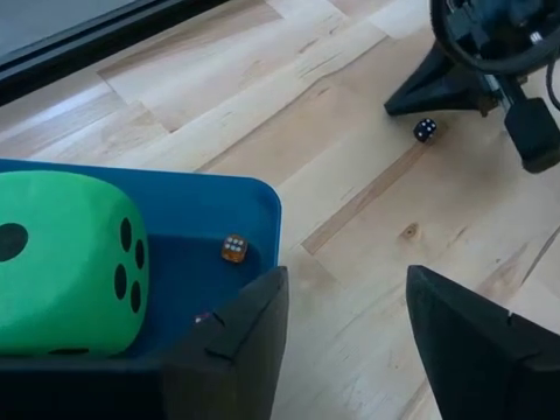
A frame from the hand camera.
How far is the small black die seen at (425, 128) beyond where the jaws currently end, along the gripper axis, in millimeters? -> around 228 millimeters
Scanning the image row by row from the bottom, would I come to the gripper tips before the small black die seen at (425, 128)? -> yes
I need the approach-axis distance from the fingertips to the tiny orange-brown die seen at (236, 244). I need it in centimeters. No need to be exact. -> around 12 centimeters
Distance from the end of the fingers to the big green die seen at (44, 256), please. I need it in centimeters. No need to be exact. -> around 13 centimeters
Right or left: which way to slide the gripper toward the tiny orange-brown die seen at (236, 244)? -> left
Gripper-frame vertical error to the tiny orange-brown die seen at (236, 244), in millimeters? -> down 46 millimeters
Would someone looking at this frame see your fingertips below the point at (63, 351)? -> no
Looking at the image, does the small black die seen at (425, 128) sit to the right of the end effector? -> yes
